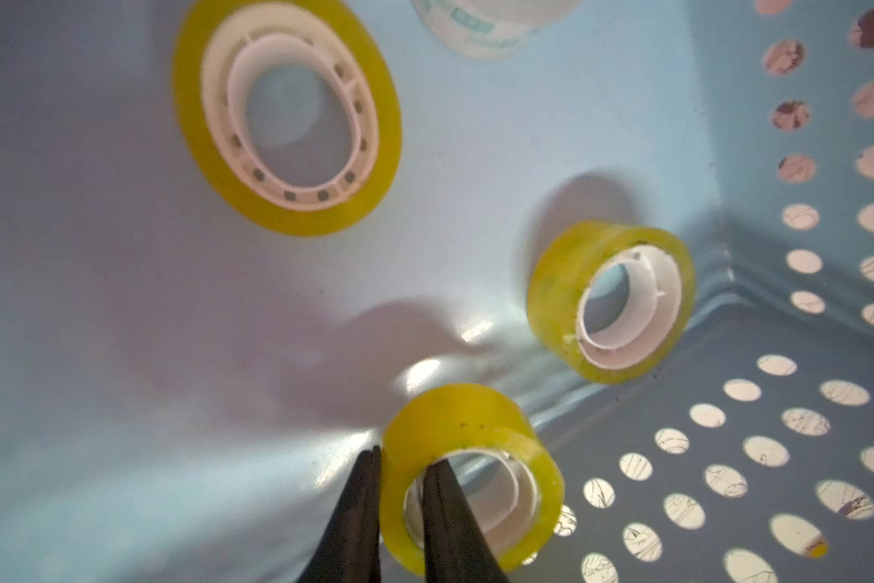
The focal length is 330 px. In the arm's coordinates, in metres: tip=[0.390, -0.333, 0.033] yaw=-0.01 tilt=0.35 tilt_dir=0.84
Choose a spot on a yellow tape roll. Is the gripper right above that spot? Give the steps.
Yellow tape roll: at (468, 418)
Where the gripper would land: (404, 470)
Error right in the picture ≈ 0.013 m
Error up in the picture ≈ 0.022 m
Picture right, in the arm's axes = (cos(yaw), sin(yaw)) = (cos(-0.01), sin(-0.01)) = (1.000, -0.010)
Picture up, in the arm's axes = (-sin(yaw), cos(yaw)) = (0.010, 1.000)
Move = error right * picture right + error up * picture up = 0.013 * (1.000, -0.010) + 0.022 * (0.010, 1.000) = (0.013, 0.022) m
Goal = tip + move = (0.390, -0.333) + (0.013, 0.022) = (0.403, -0.311) m
Distance to move = sqrt(0.013^2 + 0.022^2) = 0.026 m
Lined up (within 0.02 m)? 0.026 >= 0.02, so no
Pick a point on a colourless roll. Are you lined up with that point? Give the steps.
Colourless roll: at (484, 26)
Where the gripper would land: (404, 470)
Error right in the picture ≈ 0.019 m
Error up in the picture ≈ 0.107 m
Picture right, in the arm's axes = (cos(yaw), sin(yaw)) = (cos(-0.01), sin(-0.01)) = (1.000, -0.010)
Picture up, in the arm's axes = (-sin(yaw), cos(yaw)) = (0.010, 1.000)
Move = error right * picture right + error up * picture up = 0.019 * (1.000, -0.010) + 0.107 * (0.010, 1.000) = (0.020, 0.107) m
Goal = tip + move = (0.390, -0.333) + (0.020, 0.107) = (0.410, -0.226) m
Distance to move = sqrt(0.020^2 + 0.107^2) = 0.109 m
Lined up (within 0.02 m)? 0.109 >= 0.02, so no
